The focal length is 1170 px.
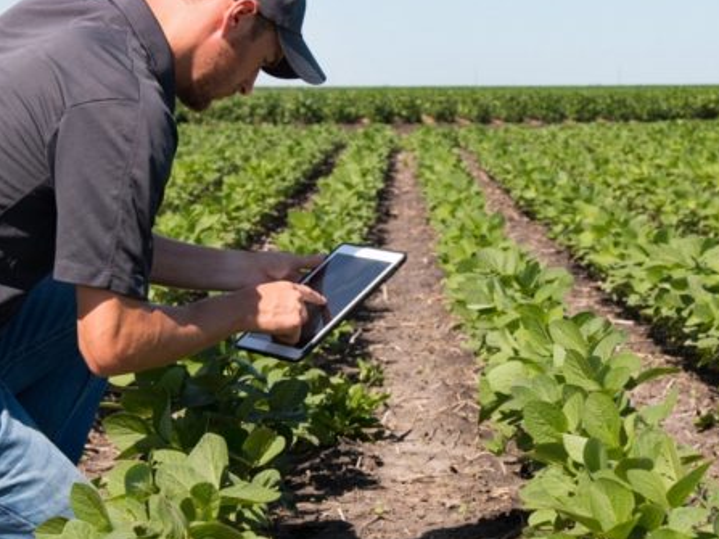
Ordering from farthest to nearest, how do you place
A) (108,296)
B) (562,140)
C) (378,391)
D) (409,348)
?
(562,140) → (409,348) → (378,391) → (108,296)

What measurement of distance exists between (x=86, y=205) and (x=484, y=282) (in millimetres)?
2804

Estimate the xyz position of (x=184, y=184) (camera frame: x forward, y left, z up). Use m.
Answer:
(12.84, 1.91, 0.93)

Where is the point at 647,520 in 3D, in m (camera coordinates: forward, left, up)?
(2.58, -0.64, -0.56)

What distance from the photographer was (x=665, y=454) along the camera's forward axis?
2758 mm

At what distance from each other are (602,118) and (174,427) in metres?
38.8

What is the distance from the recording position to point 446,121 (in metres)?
39.5

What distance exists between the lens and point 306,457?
179 inches

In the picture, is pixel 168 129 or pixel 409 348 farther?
pixel 409 348

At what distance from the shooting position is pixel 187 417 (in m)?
3.19

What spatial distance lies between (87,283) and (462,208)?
7272mm

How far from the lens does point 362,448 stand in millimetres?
4758

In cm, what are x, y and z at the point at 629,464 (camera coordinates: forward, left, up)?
(267, -62, -45)

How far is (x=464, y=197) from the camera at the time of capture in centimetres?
1032

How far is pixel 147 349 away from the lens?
245 cm

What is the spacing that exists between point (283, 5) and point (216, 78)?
22 cm

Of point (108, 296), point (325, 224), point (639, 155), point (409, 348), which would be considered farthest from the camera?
point (639, 155)

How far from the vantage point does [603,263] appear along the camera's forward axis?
6973mm

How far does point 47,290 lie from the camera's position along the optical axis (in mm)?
3076

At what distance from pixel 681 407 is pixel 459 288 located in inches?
46.3

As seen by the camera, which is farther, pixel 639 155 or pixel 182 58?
pixel 639 155

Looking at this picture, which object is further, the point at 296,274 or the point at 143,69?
the point at 296,274

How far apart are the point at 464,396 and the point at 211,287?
2.52 m
